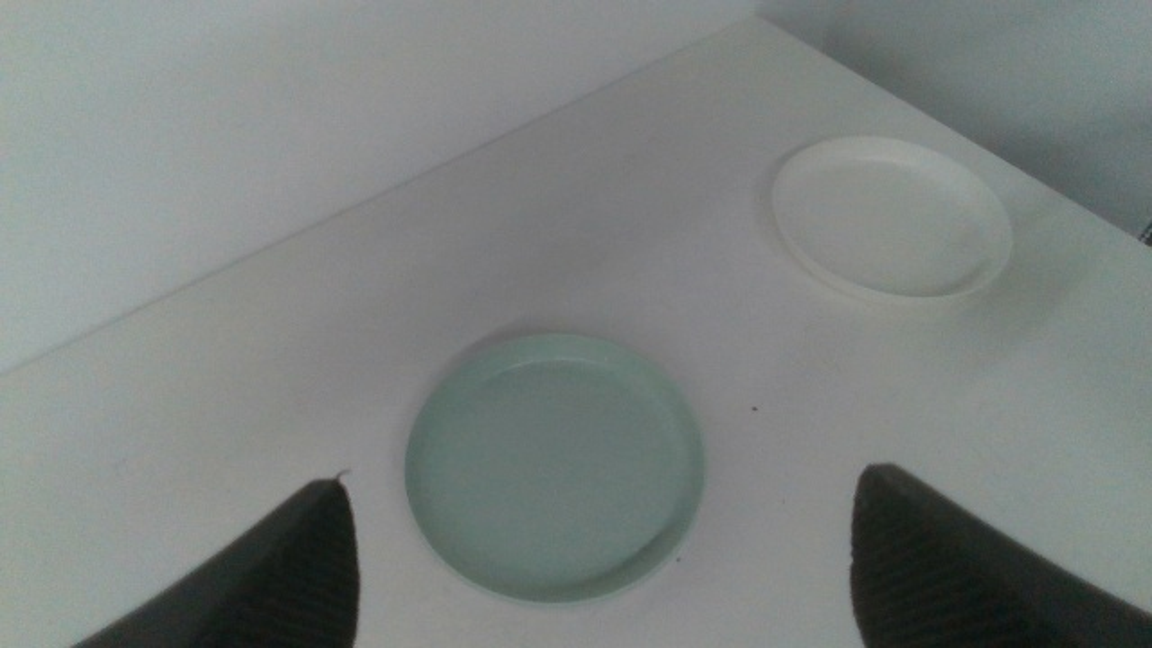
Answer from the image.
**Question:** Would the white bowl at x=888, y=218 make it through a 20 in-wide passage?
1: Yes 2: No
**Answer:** 1

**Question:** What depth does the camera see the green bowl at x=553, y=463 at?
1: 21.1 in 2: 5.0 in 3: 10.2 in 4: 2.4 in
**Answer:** 1

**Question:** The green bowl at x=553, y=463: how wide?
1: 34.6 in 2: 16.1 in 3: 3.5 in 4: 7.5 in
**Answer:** 4

